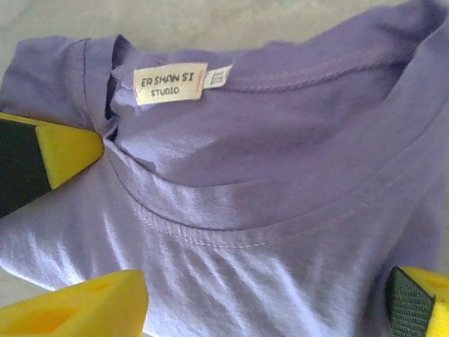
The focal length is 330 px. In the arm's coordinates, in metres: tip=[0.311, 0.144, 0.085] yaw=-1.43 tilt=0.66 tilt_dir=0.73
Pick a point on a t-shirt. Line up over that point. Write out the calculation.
T-shirt: pixel (266, 201)
Where the gripper would land: (291, 268)
Error right in the picture ~ -0.010 m
Error up in the picture ~ 0.023 m
Picture right, in the arm's axes = (cos(yaw), sin(yaw)) = (cos(-1.43), sin(-1.43)) = (0.140, -0.990)
Picture up, in the arm's axes = (-sin(yaw), cos(yaw)) = (0.990, 0.140)
Move = error right * picture right + error up * picture up = -0.010 * (0.140, -0.990) + 0.023 * (0.990, 0.140) = (0.021, 0.013) m
Goal = tip + move = (0.311, 0.144) + (0.021, 0.013) = (0.332, 0.157) m
Length of the move = sqrt(0.021**2 + 0.013**2) = 0.025 m
Lined up already (within 0.02 m)? 0.025 >= 0.02, so no
